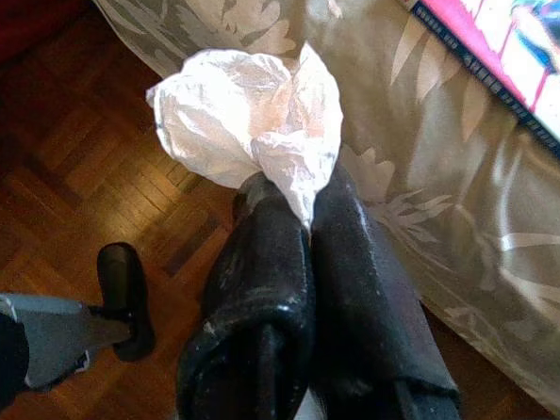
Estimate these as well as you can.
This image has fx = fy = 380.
(1) Tell me the distance from the viewpoint to pixel (476, 284).
(A) 19.9cm
(B) 9.5cm
(C) 13.8cm
(D) 28.7cm
Solution: (D) 28.7cm
(2) What depth does the camera see pixel (367, 165) at?
(A) 25.0cm
(B) 78.4cm
(C) 36.5cm
(D) 53.5cm
Solution: (A) 25.0cm
(3) Say whether pixel (171, 215) sits closer to the lens than pixel (479, 34) does.
(A) Yes
(B) No
Solution: (B) No
(4) From the camera's point of view, is pixel (459, 112) or pixel (140, 289) farther away?
(A) pixel (459, 112)
(B) pixel (140, 289)
Solution: (B) pixel (140, 289)
(5) Tell me the distance between the camera and pixel (68, 179).
(A) 123.4cm
(B) 64.2cm
Solution: (B) 64.2cm
(6) What is the true 3D distance from pixel (479, 34) to pixel (367, 165)?
(A) 20.9cm
(B) 9.6cm
Solution: (B) 9.6cm
(7) Distance between pixel (171, 215) and pixel (68, 179) please
(A) 18.3cm
(B) 10.3cm
Solution: (A) 18.3cm
